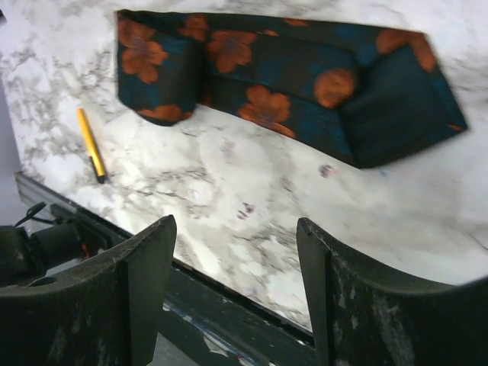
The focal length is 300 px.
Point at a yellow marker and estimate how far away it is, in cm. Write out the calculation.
Position in the image: (97, 163)
Endpoints: (79, 108), (103, 182)
Size in the image = √((103 − 79)² + (182 − 108)²) = 78 px
True size ≈ 10.3 cm
Depth = focal length × true size ÷ size in the image = 300 × 10.3 ÷ 78 = 39.6 cm
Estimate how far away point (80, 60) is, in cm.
36.4
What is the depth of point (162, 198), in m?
0.330
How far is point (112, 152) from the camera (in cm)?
37.2
